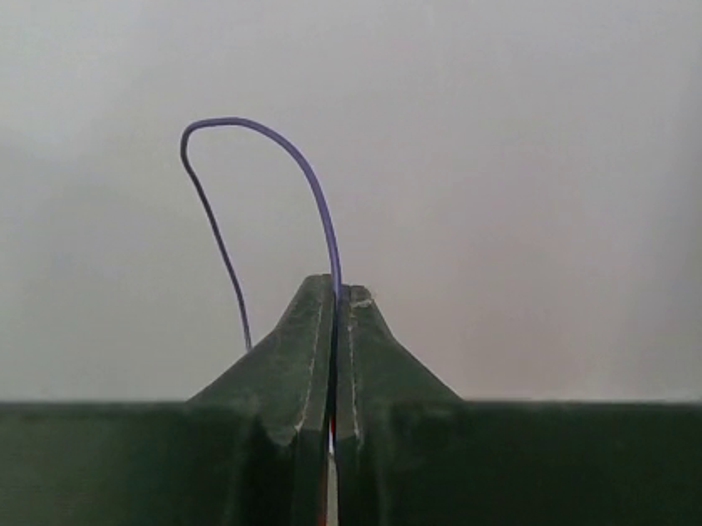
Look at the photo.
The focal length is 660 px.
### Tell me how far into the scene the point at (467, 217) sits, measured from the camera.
about 557 millimeters

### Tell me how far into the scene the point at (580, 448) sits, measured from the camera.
about 34 millimeters

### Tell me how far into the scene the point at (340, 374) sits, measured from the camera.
about 93 millimeters

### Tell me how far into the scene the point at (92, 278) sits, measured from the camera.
about 619 millimeters

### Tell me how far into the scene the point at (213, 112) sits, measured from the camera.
about 506 millimeters

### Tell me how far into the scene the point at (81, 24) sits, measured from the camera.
about 466 millimeters

